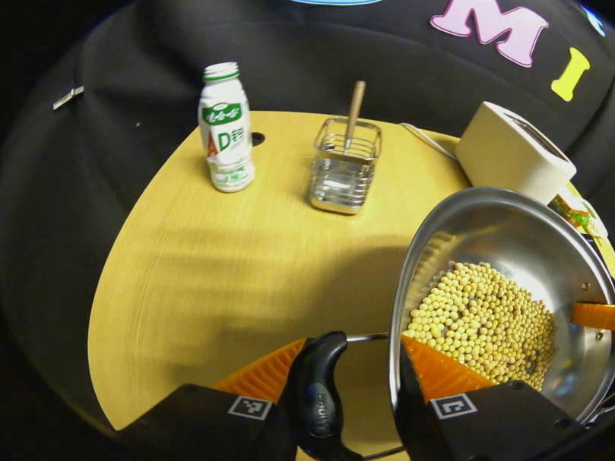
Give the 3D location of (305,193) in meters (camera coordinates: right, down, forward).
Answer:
(-0.004, -0.059, 0.344)

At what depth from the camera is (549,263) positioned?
0.529ft

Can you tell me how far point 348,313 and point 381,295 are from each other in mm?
44

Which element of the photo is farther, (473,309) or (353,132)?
(353,132)

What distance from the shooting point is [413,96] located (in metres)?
0.516

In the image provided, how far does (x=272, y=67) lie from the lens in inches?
18.01

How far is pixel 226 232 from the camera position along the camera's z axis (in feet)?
0.971

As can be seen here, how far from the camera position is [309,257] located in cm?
27.9

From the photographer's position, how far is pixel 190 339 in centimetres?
20.9

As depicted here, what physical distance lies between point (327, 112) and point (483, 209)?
0.547 m

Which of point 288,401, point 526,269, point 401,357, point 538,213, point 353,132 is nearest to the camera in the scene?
point 288,401

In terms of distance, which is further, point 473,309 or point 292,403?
point 473,309

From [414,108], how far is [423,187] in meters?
0.362

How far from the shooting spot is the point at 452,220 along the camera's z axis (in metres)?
0.158

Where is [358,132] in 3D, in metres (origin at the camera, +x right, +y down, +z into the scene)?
(0.065, -0.155, 0.312)

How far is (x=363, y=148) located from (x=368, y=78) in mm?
361

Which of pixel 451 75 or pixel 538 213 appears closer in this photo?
pixel 538 213

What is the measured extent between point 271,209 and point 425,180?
0.265m

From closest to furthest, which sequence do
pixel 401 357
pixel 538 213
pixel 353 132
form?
1. pixel 401 357
2. pixel 538 213
3. pixel 353 132

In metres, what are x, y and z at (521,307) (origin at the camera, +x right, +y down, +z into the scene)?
(0.204, 0.089, 0.161)

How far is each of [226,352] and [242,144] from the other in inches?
10.50

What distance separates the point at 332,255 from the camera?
0.282m

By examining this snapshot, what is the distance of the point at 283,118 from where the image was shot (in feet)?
1.637
